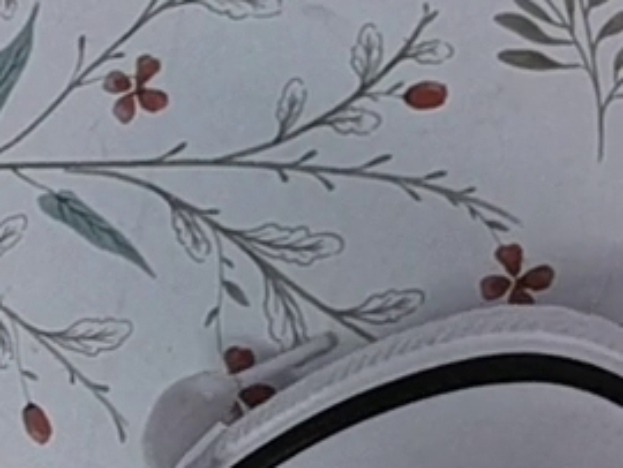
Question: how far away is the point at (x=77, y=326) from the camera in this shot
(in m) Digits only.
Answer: 0.149

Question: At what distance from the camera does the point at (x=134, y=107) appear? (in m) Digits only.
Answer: 0.155

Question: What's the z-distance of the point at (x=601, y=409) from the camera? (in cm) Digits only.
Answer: 9.3

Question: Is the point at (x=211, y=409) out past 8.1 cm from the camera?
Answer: yep

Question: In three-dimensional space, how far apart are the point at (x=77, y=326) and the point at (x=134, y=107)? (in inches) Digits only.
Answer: 1.7

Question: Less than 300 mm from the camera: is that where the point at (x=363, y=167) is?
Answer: yep

